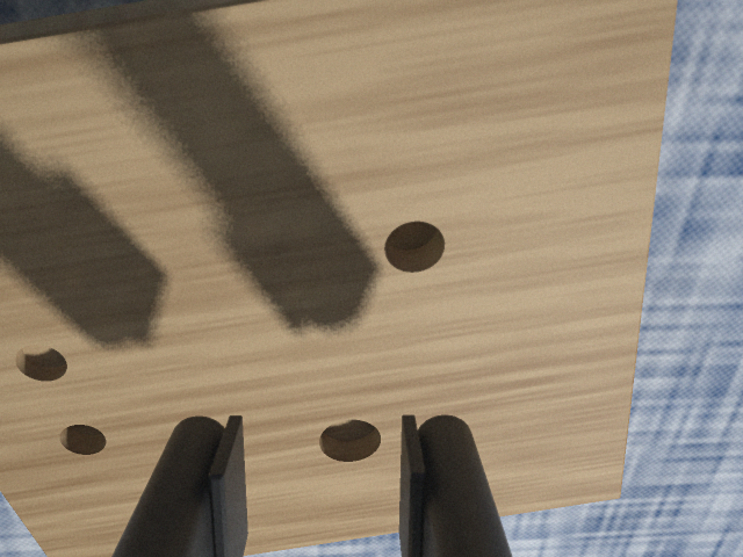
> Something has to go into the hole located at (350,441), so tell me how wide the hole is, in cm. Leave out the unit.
1.3
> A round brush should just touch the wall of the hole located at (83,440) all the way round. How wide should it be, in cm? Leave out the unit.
0.9
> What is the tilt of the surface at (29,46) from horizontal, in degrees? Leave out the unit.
0
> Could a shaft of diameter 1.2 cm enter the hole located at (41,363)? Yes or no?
No.
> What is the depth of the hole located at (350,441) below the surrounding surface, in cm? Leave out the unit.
0.6
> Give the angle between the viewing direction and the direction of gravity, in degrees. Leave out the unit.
36
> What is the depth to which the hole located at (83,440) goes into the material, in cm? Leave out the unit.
0.5
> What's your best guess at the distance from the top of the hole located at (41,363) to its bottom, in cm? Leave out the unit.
0.4
